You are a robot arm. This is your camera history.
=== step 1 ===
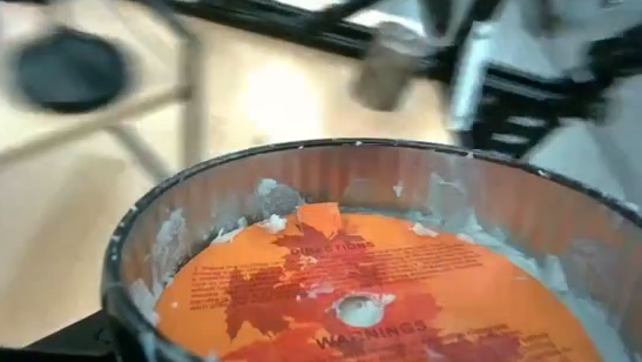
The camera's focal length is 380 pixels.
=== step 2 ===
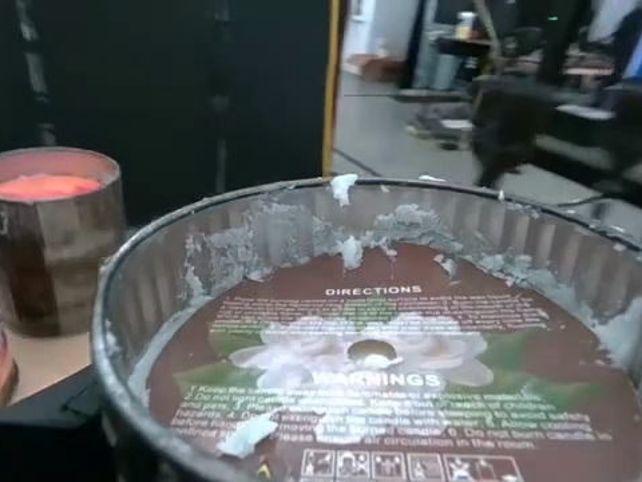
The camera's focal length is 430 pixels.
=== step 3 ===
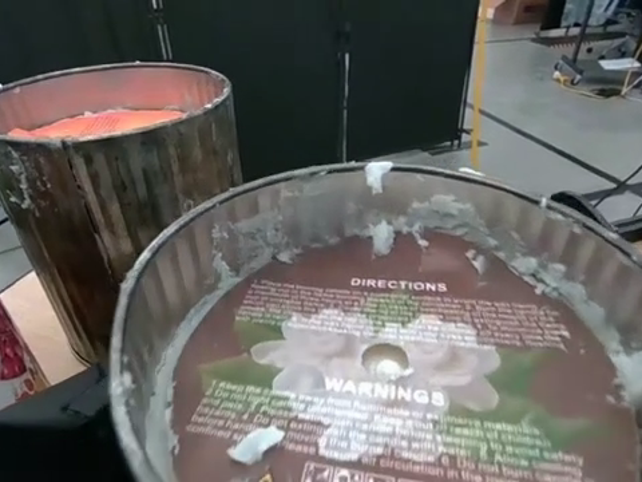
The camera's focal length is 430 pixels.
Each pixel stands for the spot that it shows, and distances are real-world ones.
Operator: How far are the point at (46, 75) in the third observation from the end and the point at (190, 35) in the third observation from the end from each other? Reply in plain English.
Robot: My estimate is 8.0 centimetres.
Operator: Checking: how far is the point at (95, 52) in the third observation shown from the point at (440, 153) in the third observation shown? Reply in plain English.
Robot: 184.5 centimetres
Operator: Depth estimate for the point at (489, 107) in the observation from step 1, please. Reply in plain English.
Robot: 64.5 centimetres from the camera.
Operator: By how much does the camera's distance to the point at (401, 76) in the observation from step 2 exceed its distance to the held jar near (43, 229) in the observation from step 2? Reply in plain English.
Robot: The point at (401, 76) in the observation from step 2 is farther by 513.9 centimetres.
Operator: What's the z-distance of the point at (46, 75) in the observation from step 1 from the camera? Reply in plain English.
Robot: About 19.9 centimetres.
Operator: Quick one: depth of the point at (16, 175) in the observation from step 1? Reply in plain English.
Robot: 32.6 centimetres.
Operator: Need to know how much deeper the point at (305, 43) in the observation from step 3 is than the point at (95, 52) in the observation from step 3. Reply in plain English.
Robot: Roughly 29.6 centimetres farther from the camera.
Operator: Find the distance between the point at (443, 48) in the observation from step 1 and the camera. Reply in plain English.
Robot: 59.7 centimetres, roughly.
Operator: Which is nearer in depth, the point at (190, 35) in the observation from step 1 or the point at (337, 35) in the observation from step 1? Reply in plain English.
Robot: The nearer one is the point at (190, 35) in the observation from step 1.
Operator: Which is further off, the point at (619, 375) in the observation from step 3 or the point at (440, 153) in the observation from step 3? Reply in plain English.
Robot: That's the point at (440, 153) in the observation from step 3.
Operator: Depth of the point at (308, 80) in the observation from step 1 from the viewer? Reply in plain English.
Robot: I'd say 53.1 centimetres.
